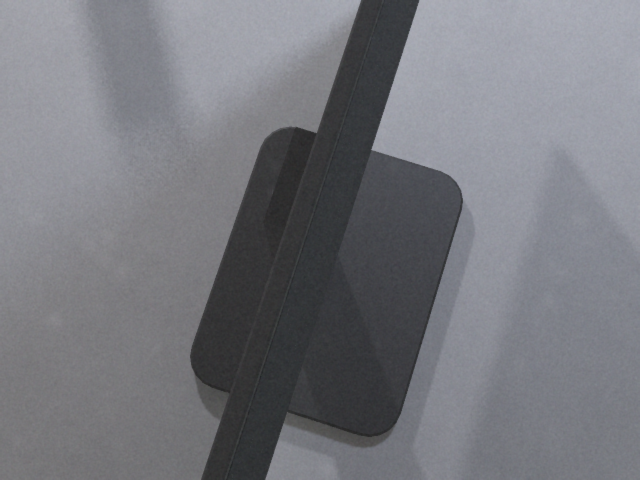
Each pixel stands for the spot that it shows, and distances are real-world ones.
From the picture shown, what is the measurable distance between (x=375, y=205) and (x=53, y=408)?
11.72 inches

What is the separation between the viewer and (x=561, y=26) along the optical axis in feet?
2.829

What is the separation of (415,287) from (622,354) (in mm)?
171

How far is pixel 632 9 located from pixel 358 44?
0.540m

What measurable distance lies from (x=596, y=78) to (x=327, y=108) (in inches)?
20.37

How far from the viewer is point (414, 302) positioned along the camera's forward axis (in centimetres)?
80.4

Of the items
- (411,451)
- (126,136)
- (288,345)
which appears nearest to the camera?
(288,345)

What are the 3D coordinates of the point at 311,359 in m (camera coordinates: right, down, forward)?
(-0.007, 0.093, 0.795)

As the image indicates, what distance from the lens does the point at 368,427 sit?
78.5cm

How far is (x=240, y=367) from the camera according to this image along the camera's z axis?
376 mm

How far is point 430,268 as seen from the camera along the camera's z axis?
0.810m

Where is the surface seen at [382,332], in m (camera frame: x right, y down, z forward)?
(0.049, 0.072, 0.799)

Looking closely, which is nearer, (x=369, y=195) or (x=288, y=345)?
(x=288, y=345)

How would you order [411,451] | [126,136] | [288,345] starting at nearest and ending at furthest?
[288,345], [411,451], [126,136]

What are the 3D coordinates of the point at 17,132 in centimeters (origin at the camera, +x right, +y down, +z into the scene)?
(-24.8, -8.8, 84.2)

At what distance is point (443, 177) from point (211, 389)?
249 mm

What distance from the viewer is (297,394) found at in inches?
31.09

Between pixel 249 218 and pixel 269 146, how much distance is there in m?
0.062

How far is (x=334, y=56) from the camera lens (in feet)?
2.810

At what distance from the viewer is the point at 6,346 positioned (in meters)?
0.807

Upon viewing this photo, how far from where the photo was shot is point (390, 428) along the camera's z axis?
2.579ft

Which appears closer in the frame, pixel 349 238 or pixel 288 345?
pixel 288 345
